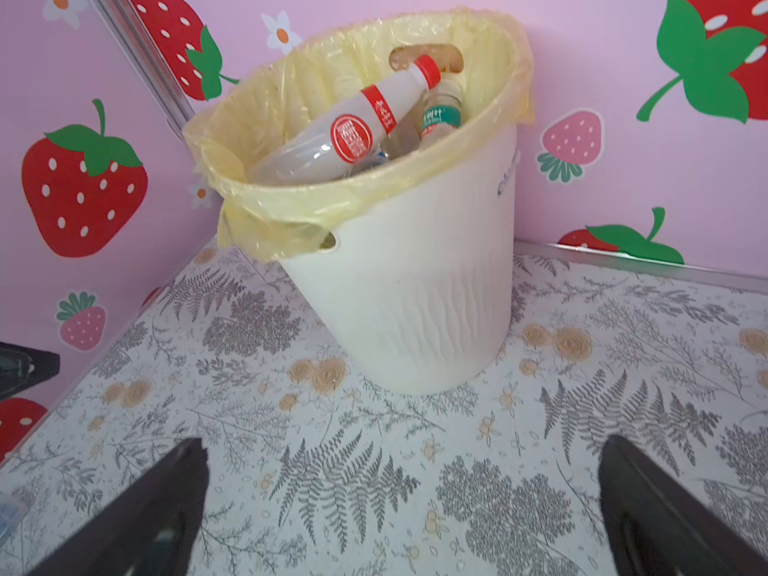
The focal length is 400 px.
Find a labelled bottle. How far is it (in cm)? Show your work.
Position in the image: (340, 138)
Opposite edges: (332, 108), (368, 155)
Size in the image = √((368 - 332)² + (155 - 108)²) = 59 px
Physical size ≈ 5.1 cm
Distance from the camera = focal length × physical size / size in the image = 400 × 5.1 / 59 = 34.6 cm
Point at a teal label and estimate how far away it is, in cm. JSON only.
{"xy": [439, 115], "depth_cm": 39.4}
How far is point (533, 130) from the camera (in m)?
0.48
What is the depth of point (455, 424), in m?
0.42
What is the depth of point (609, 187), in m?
0.48
